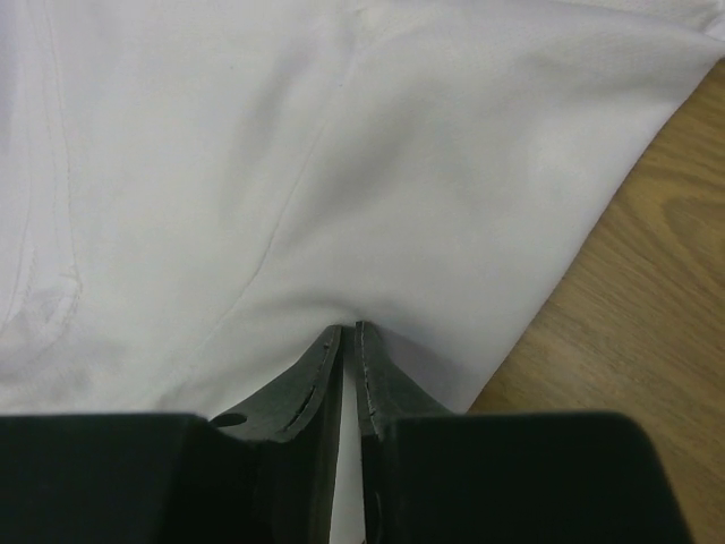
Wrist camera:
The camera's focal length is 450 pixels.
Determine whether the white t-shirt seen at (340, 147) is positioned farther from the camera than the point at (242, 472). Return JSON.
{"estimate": true}

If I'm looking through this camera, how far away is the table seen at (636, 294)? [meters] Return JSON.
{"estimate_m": 0.138}

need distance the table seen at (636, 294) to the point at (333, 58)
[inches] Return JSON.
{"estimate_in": 4.9}

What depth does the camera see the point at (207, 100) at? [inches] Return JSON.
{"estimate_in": 6.3}

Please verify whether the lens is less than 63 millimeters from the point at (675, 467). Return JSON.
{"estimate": false}

